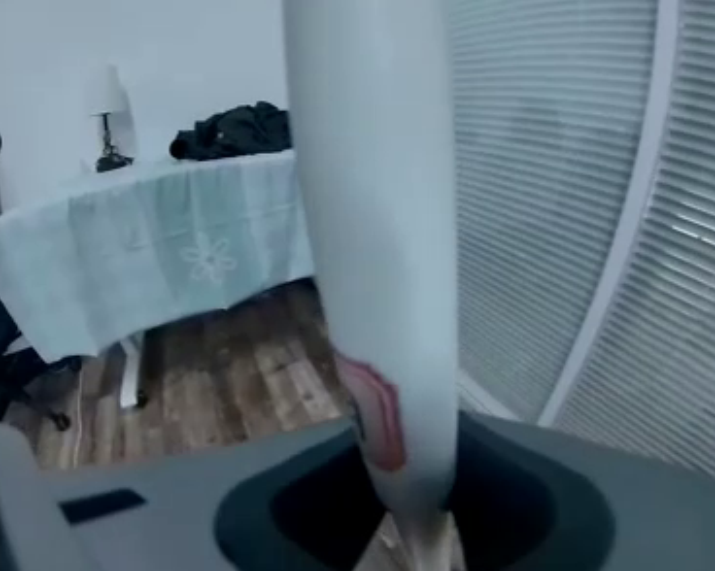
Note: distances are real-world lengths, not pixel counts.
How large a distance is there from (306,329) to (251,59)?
47.06 inches

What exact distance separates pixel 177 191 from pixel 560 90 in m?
0.925

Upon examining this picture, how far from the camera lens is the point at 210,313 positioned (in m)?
1.472

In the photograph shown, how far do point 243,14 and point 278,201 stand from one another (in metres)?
0.890

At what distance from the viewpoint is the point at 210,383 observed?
1095mm

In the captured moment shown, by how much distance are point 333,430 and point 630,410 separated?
2.268ft

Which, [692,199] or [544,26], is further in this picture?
[544,26]

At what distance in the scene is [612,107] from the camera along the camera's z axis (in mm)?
320

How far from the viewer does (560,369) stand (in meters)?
0.585

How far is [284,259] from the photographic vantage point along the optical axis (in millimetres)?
977

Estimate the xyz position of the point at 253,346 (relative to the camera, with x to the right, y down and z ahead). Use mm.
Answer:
(-448, 261, 1263)

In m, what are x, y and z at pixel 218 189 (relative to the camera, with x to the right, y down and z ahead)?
(-0.391, -0.257, 0.780)

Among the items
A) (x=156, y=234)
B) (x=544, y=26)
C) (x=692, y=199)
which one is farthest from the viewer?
(x=156, y=234)

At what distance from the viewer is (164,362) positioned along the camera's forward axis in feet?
3.904

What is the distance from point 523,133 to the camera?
1.636 feet

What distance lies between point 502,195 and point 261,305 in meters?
1.260

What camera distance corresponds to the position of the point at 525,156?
1.689ft

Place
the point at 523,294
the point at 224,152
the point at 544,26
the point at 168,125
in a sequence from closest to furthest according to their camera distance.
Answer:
1. the point at 544,26
2. the point at 523,294
3. the point at 224,152
4. the point at 168,125

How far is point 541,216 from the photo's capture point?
1.727ft

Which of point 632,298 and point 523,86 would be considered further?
point 523,86

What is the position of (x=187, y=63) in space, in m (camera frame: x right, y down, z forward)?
(-0.734, -0.864, 0.968)

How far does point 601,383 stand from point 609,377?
0.027 meters
